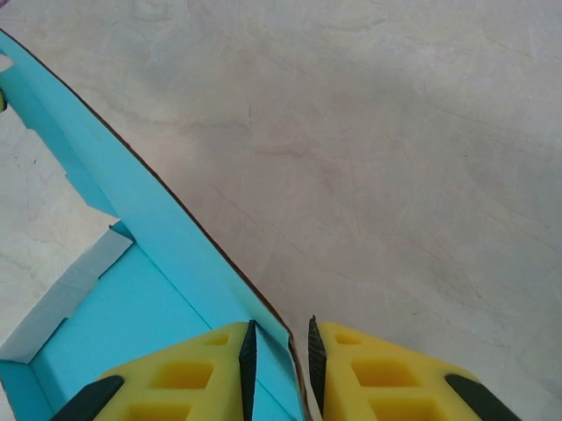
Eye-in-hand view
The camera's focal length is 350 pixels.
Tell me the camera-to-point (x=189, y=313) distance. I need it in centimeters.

24.8 cm.

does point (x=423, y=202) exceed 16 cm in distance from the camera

Yes.

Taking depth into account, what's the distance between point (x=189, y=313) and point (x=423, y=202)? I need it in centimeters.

18.0 cm.

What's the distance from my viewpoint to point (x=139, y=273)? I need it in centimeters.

27.4 cm.

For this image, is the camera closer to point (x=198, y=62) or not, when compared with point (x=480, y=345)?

No.

